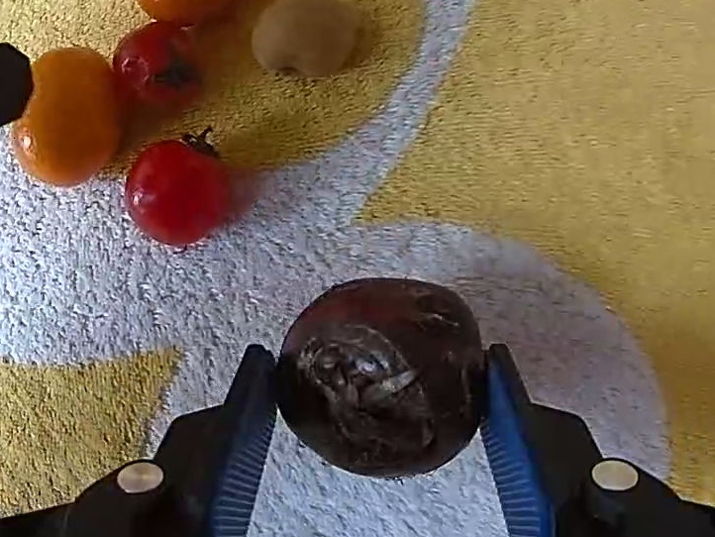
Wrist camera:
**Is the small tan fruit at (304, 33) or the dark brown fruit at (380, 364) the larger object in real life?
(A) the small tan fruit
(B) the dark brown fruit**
B

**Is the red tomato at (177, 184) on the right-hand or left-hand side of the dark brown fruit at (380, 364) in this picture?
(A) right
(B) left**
B

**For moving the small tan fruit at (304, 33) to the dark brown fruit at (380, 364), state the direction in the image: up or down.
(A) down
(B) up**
A

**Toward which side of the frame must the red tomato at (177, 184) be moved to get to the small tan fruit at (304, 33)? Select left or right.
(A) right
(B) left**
A

